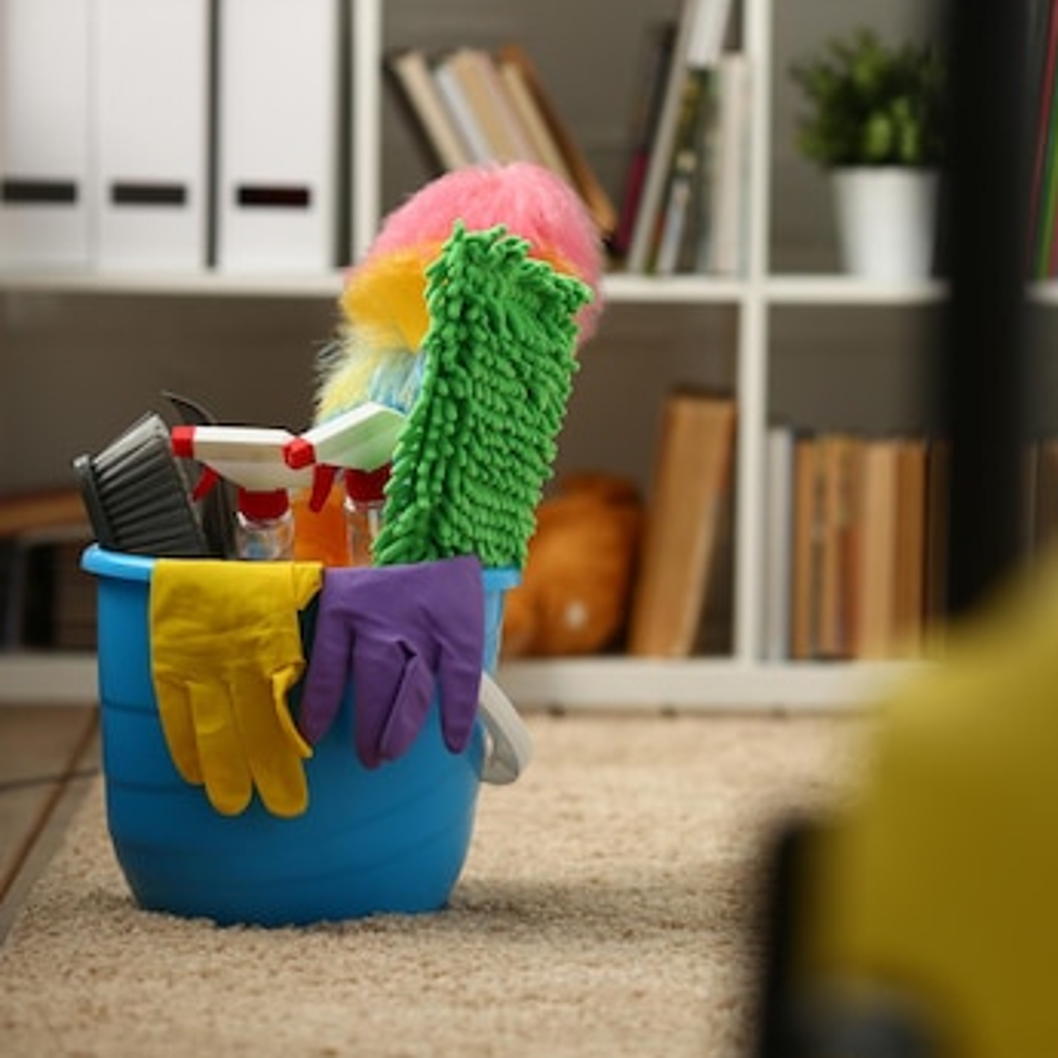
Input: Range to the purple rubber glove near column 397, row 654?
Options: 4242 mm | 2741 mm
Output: 2741 mm
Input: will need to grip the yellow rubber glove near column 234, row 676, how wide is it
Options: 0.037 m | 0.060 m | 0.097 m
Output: 0.097 m
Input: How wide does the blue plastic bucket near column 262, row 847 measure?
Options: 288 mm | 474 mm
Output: 288 mm
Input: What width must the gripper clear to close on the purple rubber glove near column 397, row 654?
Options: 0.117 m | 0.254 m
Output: 0.117 m
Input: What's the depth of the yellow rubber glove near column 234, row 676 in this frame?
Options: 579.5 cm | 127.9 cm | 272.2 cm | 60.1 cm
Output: 272.2 cm
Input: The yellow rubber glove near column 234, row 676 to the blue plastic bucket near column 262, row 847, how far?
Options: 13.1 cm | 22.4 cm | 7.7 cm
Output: 13.1 cm
